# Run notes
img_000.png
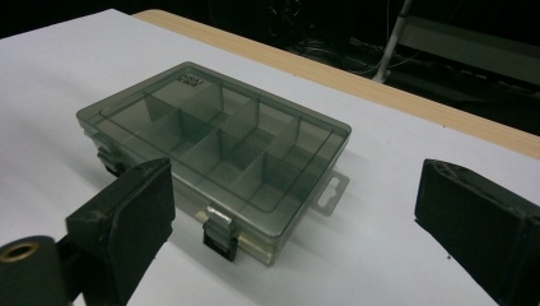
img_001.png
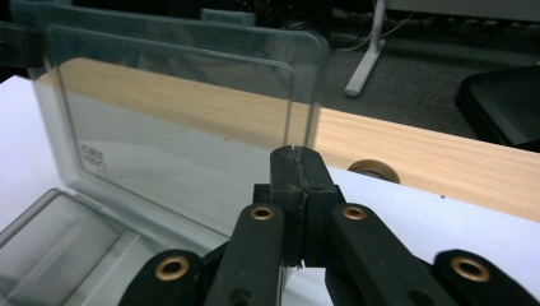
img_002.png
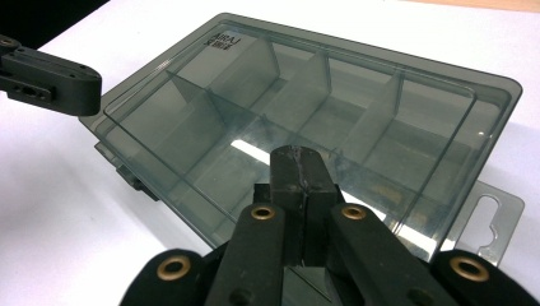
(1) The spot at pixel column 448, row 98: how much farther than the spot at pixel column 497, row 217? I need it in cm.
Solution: 4.0 cm
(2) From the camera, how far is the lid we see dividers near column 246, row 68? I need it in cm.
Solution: 19.7 cm
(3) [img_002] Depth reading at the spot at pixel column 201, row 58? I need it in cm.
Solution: 21.1 cm
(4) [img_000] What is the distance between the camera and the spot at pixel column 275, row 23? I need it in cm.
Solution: 167.6 cm
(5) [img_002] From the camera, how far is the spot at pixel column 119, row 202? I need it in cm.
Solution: 19.6 cm
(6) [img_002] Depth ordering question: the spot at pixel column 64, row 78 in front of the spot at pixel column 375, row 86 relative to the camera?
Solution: yes
